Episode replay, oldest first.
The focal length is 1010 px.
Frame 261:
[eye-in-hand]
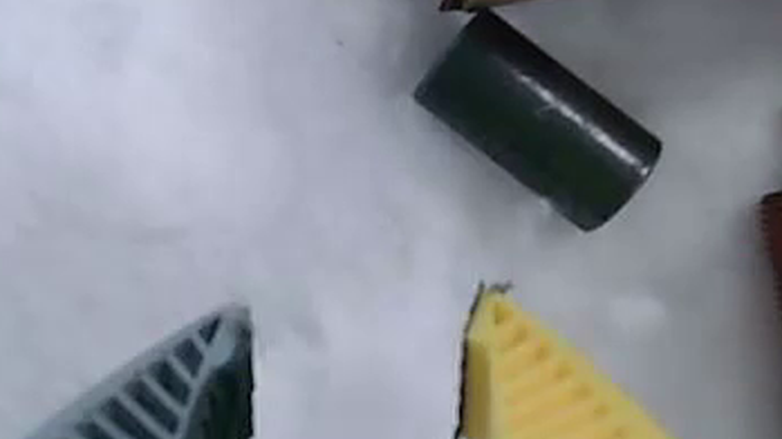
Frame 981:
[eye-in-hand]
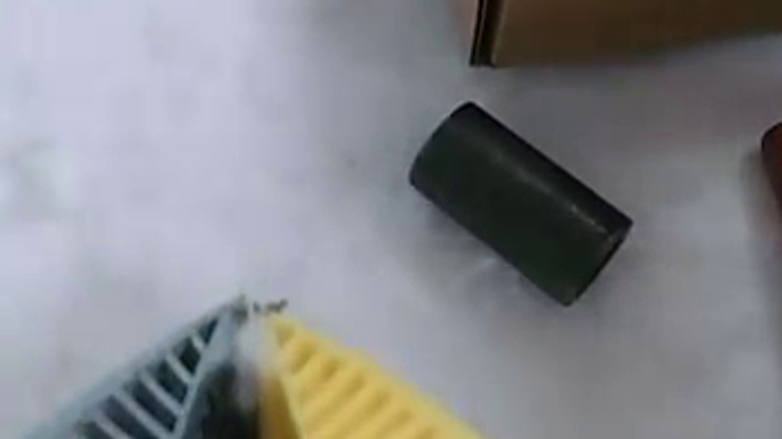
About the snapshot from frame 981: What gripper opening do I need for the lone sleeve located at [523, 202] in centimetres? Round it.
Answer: 2
